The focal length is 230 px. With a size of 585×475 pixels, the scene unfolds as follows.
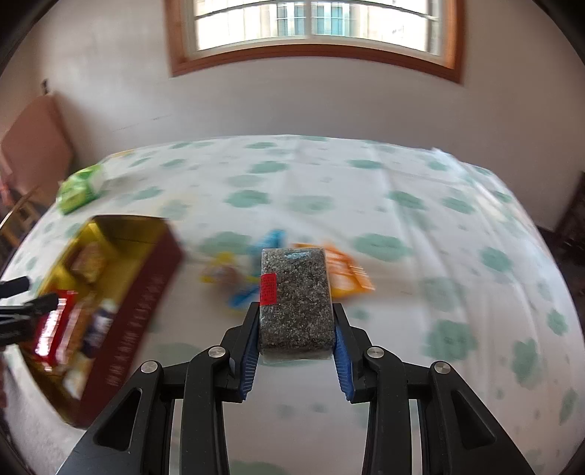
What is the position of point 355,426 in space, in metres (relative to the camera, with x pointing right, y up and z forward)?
(0.046, -0.138, 0.121)

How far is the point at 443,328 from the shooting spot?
6.75 inches

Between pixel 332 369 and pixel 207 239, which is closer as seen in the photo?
pixel 332 369

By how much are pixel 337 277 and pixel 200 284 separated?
0.451 feet

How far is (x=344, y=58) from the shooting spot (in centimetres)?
80.8

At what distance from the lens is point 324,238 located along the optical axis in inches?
10.27

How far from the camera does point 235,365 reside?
0.070 m

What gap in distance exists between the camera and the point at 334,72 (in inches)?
34.12

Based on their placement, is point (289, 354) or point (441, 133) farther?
point (441, 133)

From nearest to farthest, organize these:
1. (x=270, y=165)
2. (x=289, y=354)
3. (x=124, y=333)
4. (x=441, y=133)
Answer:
(x=289, y=354)
(x=124, y=333)
(x=270, y=165)
(x=441, y=133)

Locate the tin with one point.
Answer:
(138, 295)

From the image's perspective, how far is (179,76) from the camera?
944 millimetres

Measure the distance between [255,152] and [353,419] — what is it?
0.465 meters

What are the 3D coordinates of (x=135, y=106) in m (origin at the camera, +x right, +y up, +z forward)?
(-1.047, 0.891, 1.077)

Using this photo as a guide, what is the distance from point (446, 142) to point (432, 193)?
95.6cm

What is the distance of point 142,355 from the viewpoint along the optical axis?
159mm

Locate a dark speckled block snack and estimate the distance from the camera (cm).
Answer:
(294,299), 10.6 cm

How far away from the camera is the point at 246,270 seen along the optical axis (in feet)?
0.759

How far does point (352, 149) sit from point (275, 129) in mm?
796
